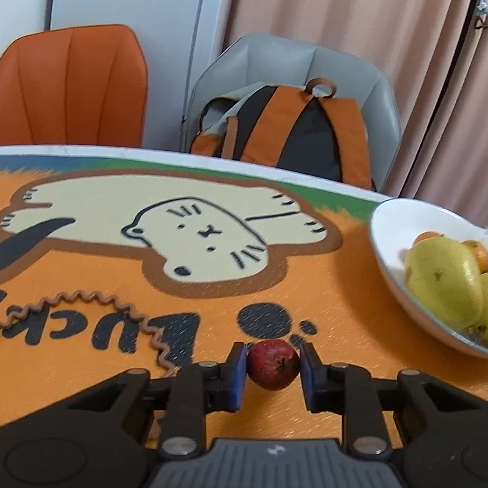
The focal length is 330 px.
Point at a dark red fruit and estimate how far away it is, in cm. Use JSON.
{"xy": [272, 361], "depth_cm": 13.3}
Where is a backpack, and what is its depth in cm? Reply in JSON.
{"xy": [291, 128], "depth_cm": 58.3}
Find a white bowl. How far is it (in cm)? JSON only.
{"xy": [398, 221], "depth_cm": 30.4}
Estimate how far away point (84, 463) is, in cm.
4.7
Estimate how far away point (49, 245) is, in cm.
21.9
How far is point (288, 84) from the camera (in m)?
0.665
